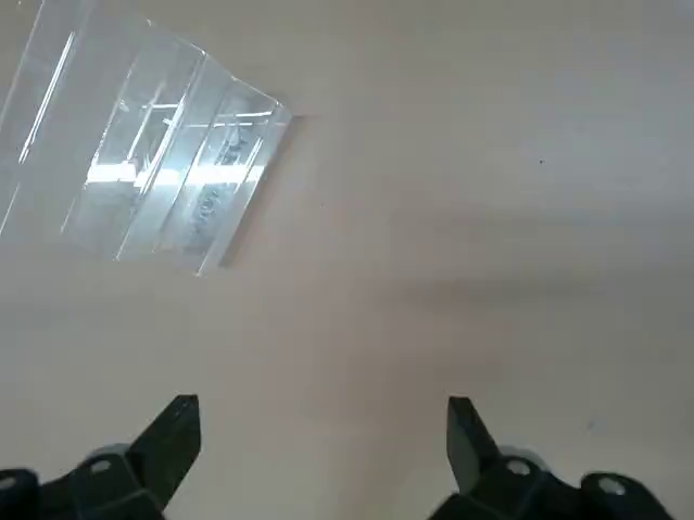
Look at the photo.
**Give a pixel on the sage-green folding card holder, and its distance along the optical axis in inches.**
I don't see any sage-green folding card holder in this image.

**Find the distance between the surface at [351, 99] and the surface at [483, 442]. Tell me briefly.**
Around 20.5 in, point to point.

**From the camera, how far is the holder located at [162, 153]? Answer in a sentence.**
That's 20.1 in.

